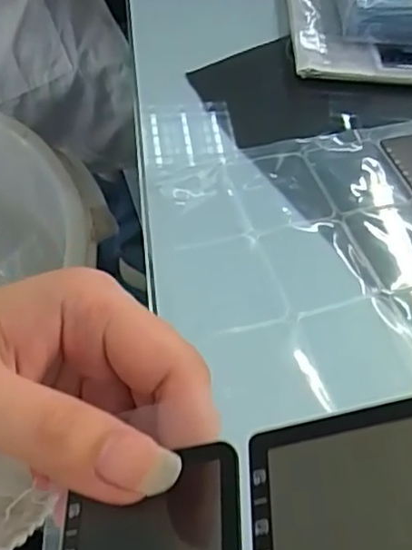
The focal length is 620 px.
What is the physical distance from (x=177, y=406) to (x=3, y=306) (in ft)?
0.196

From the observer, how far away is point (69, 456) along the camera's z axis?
0.500 feet

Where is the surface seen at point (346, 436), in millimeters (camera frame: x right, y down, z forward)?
(32, 37, 138)

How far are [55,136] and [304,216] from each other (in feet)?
1.982

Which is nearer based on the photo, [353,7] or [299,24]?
[353,7]

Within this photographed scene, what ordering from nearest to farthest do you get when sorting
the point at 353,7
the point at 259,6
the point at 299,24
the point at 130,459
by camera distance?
the point at 130,459 < the point at 353,7 < the point at 299,24 < the point at 259,6

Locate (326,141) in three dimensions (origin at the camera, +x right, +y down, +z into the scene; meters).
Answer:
(0.078, -0.087, 0.397)

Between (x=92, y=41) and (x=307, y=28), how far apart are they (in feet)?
1.390

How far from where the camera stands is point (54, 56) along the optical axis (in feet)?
2.631

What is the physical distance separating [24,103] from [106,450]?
775 millimetres

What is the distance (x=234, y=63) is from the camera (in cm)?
46.4

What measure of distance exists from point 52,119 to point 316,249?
0.606 metres

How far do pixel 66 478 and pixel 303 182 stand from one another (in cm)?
26.2

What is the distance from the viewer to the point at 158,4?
0.518 metres

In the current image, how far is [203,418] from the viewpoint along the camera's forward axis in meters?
0.161

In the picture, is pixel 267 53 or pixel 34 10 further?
pixel 34 10

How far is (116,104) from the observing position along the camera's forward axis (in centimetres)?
83.9

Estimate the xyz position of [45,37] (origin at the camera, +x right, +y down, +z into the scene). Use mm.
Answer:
(-199, -297, 799)

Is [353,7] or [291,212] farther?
[353,7]

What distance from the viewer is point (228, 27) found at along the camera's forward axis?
54.0 cm

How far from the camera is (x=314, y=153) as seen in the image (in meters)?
0.390

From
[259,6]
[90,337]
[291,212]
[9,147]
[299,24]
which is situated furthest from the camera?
[9,147]

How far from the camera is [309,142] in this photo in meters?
0.394
